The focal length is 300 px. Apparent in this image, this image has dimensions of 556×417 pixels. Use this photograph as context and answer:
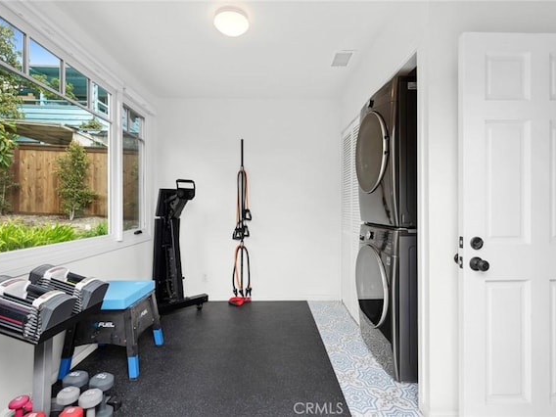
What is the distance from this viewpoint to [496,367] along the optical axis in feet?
4.94

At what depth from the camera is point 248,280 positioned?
3.76 meters

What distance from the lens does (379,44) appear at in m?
2.30

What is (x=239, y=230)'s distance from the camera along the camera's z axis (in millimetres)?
3669

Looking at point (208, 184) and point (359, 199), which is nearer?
point (359, 199)

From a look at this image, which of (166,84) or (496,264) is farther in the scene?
(166,84)

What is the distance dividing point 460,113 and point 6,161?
8.33ft

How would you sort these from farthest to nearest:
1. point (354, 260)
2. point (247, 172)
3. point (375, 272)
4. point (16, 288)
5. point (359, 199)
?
1. point (247, 172)
2. point (354, 260)
3. point (359, 199)
4. point (375, 272)
5. point (16, 288)

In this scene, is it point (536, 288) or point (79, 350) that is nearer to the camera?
point (536, 288)

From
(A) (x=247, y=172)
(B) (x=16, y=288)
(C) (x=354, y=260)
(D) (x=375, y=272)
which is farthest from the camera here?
(A) (x=247, y=172)

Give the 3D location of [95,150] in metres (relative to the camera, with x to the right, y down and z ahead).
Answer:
(-1.63, -0.52, 2.67)

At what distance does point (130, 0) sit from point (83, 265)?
1.94 metres

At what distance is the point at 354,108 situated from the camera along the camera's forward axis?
3.01m

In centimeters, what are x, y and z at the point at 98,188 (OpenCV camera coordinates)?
(-164, -18, 274)

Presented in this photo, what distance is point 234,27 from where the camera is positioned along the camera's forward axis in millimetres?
2048

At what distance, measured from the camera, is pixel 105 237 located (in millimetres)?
2745

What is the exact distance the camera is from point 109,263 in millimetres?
2715

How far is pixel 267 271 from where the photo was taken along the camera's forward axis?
12.5 feet

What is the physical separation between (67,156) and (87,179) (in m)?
0.30

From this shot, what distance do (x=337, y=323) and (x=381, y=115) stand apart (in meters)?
2.07

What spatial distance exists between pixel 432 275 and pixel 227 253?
264 cm

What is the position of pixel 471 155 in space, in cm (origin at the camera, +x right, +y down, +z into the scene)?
(98, -27, 149)

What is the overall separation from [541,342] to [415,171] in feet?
3.61
